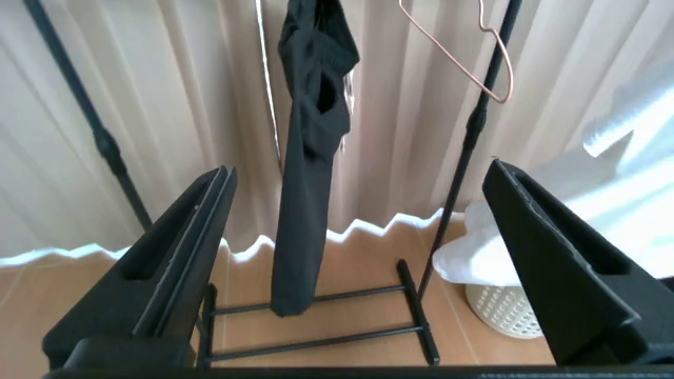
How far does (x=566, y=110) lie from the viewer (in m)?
1.24

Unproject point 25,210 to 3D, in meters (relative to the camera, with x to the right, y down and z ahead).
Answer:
(-1.083, 0.086, 1.199)

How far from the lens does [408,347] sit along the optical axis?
1168 mm

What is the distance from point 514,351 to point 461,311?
8.03 inches

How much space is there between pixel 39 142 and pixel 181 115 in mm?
439

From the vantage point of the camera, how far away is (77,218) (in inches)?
49.56

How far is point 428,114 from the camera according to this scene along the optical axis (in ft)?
3.96

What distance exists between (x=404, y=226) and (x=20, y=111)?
55.80 inches

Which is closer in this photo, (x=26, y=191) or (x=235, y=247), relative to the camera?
(x=26, y=191)

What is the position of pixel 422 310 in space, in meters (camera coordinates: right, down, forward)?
(0.324, 0.450, 1.237)

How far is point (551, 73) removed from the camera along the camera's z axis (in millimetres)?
1125

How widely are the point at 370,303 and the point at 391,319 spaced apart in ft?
0.32

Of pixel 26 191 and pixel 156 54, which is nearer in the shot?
pixel 156 54

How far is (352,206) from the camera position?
4.853ft

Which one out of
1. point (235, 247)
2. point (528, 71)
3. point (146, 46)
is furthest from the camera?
point (235, 247)

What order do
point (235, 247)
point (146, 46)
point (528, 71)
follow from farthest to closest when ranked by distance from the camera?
point (235, 247)
point (528, 71)
point (146, 46)

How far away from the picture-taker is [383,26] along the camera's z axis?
3.164ft

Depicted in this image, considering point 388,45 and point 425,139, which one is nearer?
point 388,45

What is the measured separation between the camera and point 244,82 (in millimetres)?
997

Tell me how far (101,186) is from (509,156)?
1.51 metres

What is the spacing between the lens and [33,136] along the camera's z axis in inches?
39.87

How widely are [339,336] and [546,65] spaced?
44.86 inches

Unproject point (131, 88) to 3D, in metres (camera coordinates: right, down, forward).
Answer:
(-0.565, -0.271, 0.955)
